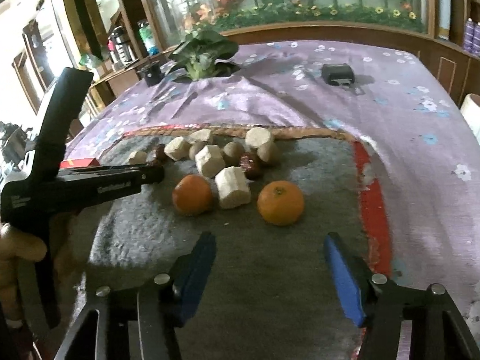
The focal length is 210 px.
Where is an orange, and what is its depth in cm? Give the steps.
Location: (281, 202)
Edges: (257, 206), (304, 200)
Span in pixels = sqrt((304 - 257)^2 + (206 - 200)^2) = 47 px
Real span ≈ 3.4 cm
Distance = focal length * real span / span in pixels = 210 * 3.4 / 47 = 15.2 cm
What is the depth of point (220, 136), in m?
0.245
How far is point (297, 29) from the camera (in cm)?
97.5
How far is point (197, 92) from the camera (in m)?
0.368
